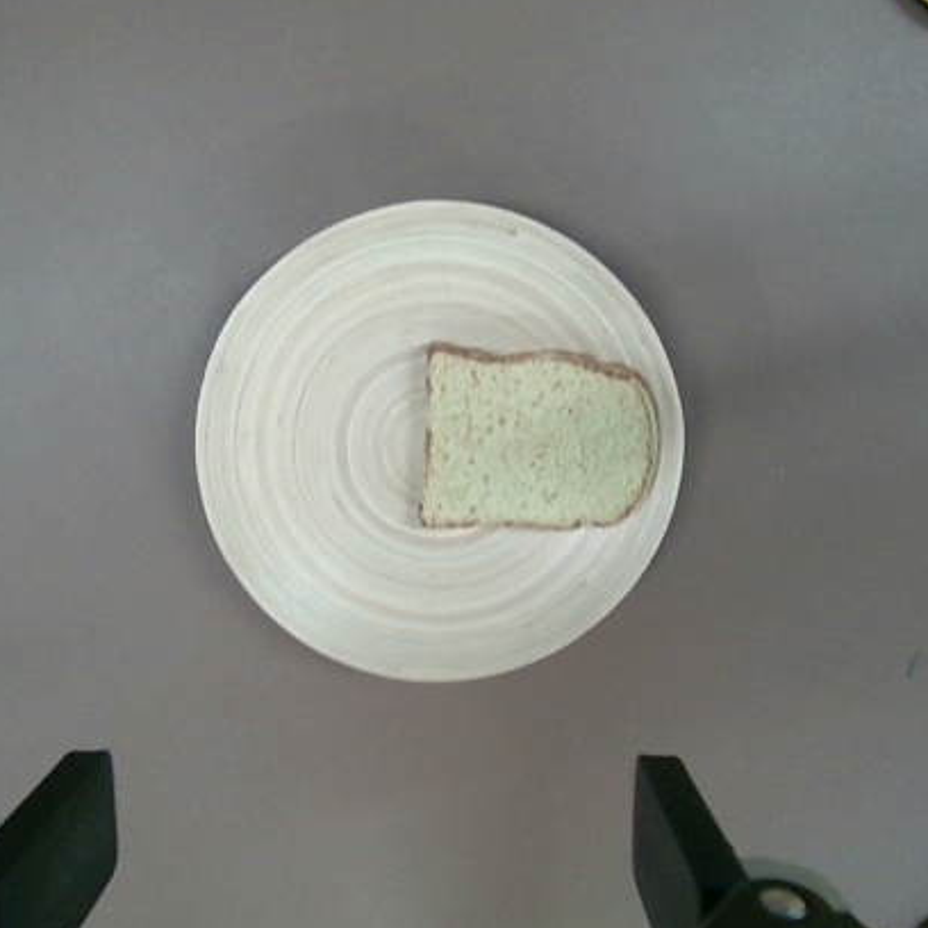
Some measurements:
**Question:** For a student exercise: find the displacement, in the gripper frame, from the fingertips to the plate at pixel x=312, y=467.
**Answer:** Head 6.7 centimeters to the left, 3.0 centimeters up and 41.3 centimeters forward.

**Question:** Should the jaws be shifted right to match up with the toast at pixel x=537, y=437? True or false?
**Answer:** true

**Question:** Along the gripper's pointing direction, how far is the fingertip plane from the toast at pixel x=537, y=437?
**Answer:** It's 39.3 centimeters.

**Question:** How much do I need to move up or down, in my own frame, to center the gripper on the toast at pixel x=537, y=437?
**Answer:** Go 5.0 centimeters up.

